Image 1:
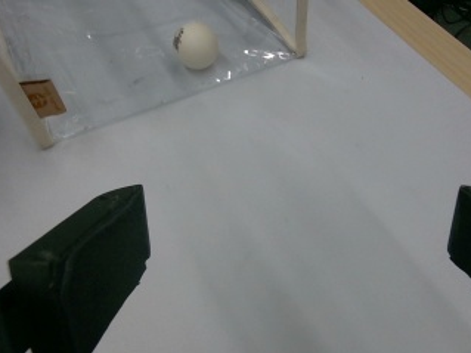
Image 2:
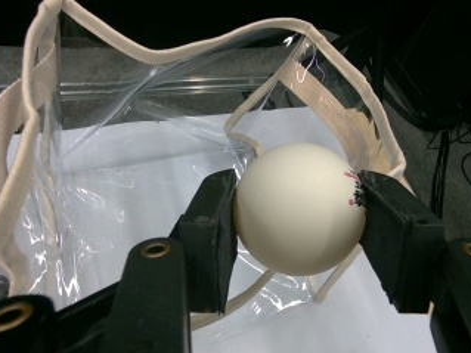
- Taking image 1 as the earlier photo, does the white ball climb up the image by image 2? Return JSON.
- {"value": "no"}
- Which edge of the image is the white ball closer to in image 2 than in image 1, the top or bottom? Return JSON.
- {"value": "bottom"}
